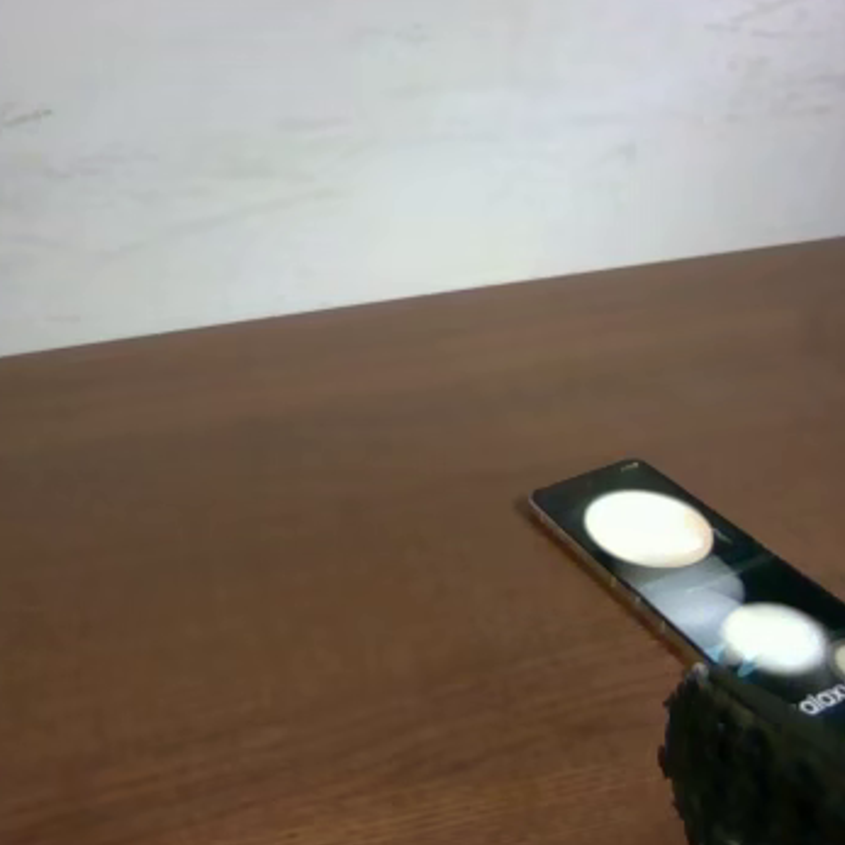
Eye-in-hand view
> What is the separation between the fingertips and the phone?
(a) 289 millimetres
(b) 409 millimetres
a
